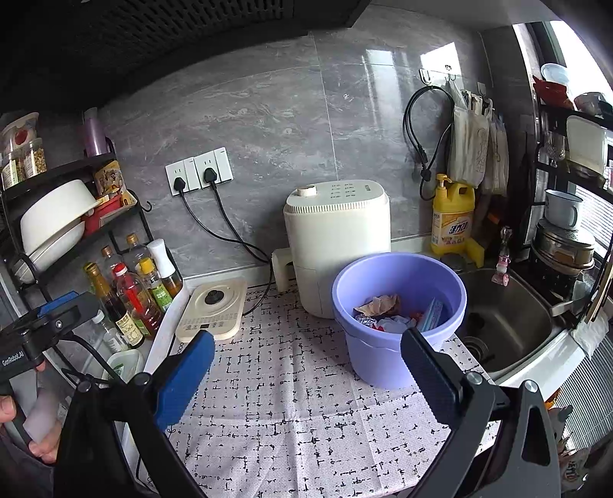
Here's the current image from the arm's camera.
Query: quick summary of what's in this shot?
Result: A kitchen counter with a purple bucket holding some wrappers, a white appliance and a flat cream one on a patterned cloth, with a sink and shelves on the right and bottles and bowls on the left.
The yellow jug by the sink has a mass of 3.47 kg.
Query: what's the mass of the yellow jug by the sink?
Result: The yellow jug's mass is 3.47 kg.
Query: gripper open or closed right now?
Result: Open, jaws wide apart
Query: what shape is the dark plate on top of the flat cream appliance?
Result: Round
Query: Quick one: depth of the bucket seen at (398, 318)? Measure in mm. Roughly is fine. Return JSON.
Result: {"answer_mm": 387}
